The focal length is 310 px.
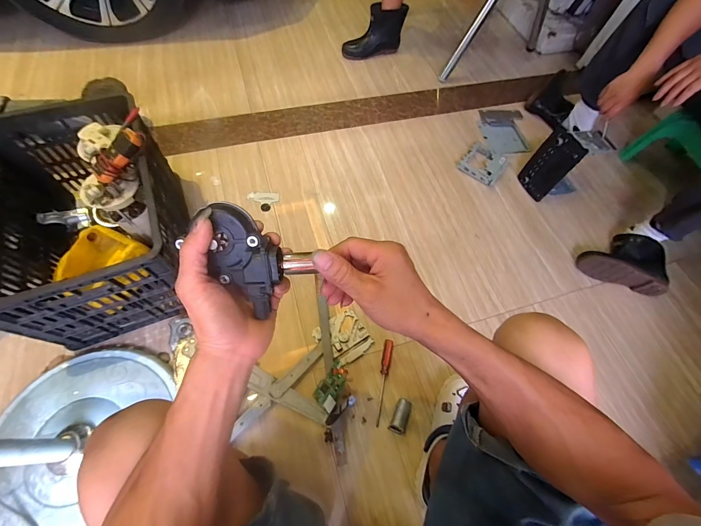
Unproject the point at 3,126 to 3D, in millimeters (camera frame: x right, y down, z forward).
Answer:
(-757, -298, 676)

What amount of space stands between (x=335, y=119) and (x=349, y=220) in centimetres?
42.7

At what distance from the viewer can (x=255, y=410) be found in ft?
2.208

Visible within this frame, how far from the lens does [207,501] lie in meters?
0.253

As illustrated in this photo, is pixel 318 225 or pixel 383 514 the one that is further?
pixel 318 225

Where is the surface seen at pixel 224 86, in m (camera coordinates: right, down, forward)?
(-0.461, -0.644, 1.132)

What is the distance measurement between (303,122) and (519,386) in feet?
3.432

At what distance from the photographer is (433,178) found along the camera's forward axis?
1.005 m

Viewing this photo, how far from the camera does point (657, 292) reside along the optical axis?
77.8 centimetres

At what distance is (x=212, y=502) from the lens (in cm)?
25.8

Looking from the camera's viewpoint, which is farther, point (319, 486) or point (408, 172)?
point (408, 172)

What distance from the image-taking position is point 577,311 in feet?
2.699

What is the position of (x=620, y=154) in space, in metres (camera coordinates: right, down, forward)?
(0.861, -0.347, 0.988)

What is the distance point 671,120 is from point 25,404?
1745mm

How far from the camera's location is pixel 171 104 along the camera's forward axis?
1.089 meters

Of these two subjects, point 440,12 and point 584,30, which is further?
point 440,12

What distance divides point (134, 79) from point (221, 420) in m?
1.356

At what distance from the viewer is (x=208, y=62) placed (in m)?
1.184

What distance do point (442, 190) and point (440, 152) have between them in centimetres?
16.5

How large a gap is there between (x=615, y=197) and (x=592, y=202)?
59 millimetres

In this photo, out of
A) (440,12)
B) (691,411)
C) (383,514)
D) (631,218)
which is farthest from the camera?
(440,12)

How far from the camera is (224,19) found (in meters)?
1.327

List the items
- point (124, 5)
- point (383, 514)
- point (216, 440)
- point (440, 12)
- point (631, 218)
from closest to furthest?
point (216, 440) < point (383, 514) < point (631, 218) < point (124, 5) < point (440, 12)
